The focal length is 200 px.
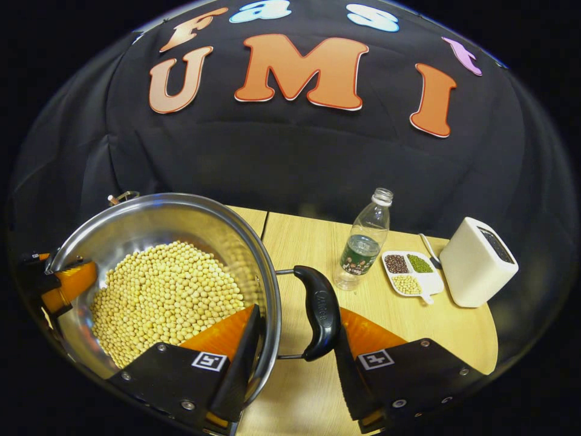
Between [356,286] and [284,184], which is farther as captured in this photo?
[284,184]

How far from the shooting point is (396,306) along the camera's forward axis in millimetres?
297

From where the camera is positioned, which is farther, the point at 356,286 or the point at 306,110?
the point at 306,110

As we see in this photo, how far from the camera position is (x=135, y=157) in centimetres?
49.0

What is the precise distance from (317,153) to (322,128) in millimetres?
88

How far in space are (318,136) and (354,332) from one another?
0.538 meters

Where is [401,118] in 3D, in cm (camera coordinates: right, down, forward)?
(32.1, -33.0, 42.3)

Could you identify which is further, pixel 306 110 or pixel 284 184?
pixel 284 184

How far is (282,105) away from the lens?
459mm

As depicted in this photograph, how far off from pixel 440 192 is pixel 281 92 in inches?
24.38

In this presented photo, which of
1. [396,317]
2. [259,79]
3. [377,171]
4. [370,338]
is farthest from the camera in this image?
[377,171]

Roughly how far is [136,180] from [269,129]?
536 mm

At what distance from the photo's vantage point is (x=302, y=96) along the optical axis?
44.0cm

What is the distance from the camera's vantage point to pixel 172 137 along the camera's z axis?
0.484 metres

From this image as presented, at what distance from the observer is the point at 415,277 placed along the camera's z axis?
34.9cm

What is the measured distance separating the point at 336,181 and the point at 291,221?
0.648 feet

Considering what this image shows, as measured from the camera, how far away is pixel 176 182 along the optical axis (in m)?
0.593

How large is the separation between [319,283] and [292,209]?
535mm

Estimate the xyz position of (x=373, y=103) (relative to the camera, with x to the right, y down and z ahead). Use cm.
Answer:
(23.2, -36.7, 41.8)

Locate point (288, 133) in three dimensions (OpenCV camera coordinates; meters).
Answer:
(-0.004, -0.277, 0.512)

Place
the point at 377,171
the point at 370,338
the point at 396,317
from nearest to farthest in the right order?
1. the point at 370,338
2. the point at 396,317
3. the point at 377,171

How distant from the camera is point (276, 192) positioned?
62.3 cm

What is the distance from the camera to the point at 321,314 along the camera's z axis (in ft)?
0.338
